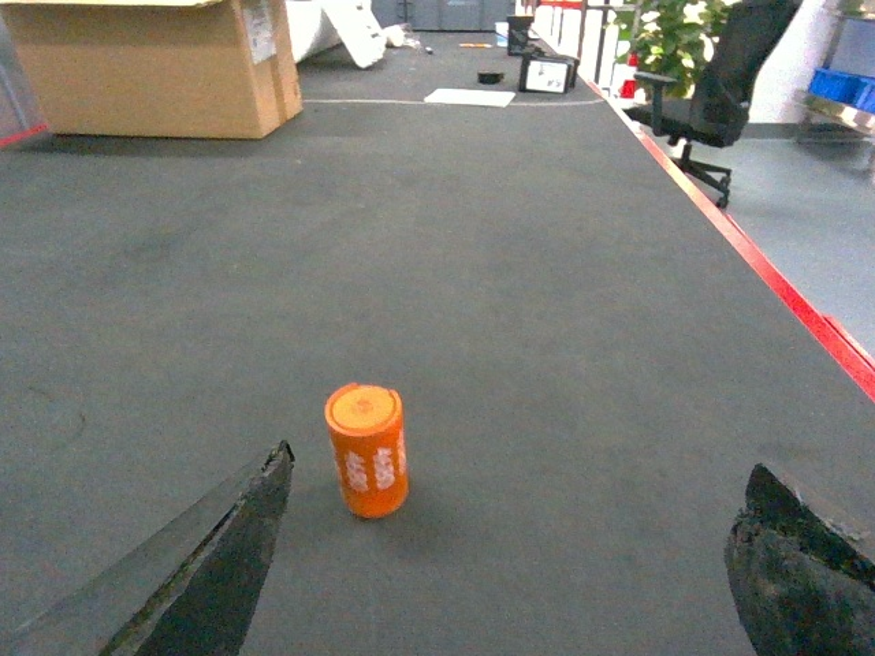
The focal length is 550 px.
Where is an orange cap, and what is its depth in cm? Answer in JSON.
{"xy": [367, 448], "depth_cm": 32.1}
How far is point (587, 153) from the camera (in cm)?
103.1
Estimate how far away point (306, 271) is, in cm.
65.1
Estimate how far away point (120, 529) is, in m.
0.35
